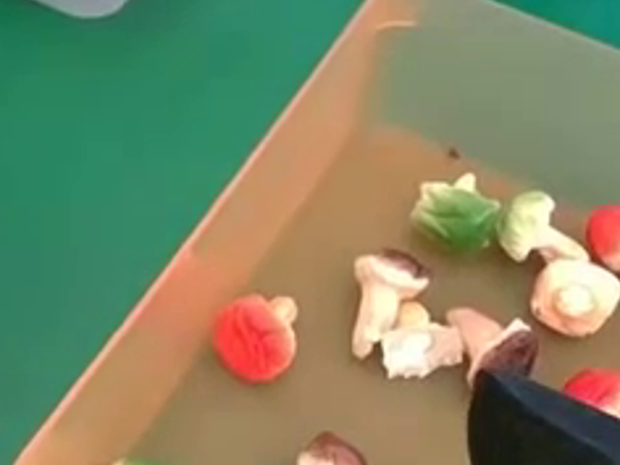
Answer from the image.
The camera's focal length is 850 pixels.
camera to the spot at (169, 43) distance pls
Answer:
15.4 in
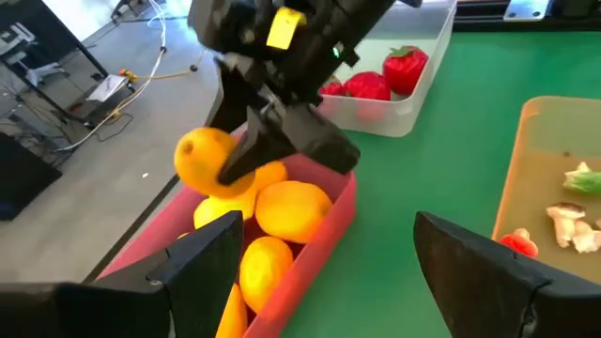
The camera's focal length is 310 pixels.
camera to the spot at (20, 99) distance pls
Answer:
118.1 in
